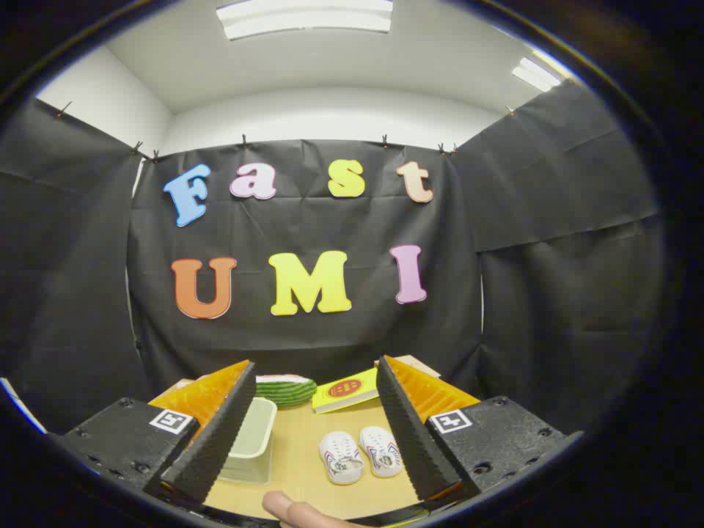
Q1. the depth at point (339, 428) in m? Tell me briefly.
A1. 0.56 m, roughly.

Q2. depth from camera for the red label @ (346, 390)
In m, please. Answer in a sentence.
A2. That's 0.73 m.

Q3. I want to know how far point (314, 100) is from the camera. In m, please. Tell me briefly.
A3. Around 1.50 m.

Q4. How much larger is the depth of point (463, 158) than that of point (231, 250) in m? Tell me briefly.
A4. About 0.20 m further away.

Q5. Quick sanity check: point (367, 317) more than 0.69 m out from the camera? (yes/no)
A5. Yes.

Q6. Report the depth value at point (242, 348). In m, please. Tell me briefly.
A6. About 0.91 m from the camera.

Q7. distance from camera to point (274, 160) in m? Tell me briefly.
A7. Around 1.09 m.

